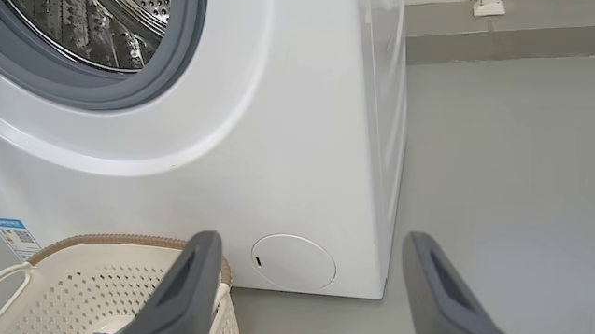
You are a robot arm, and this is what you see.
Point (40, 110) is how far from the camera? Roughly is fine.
53 cm

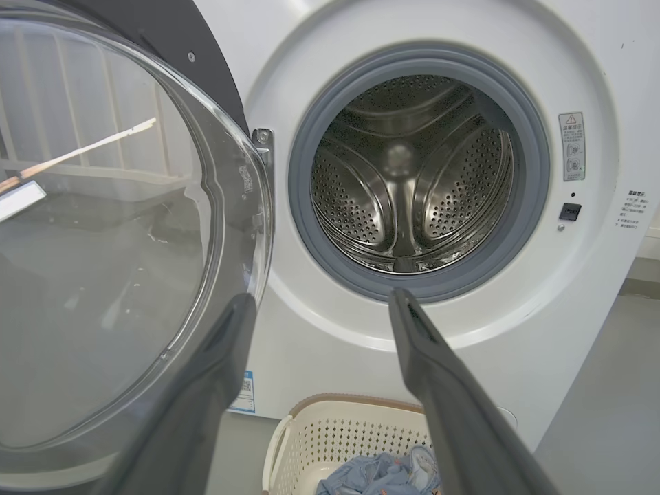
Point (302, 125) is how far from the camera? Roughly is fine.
41 cm

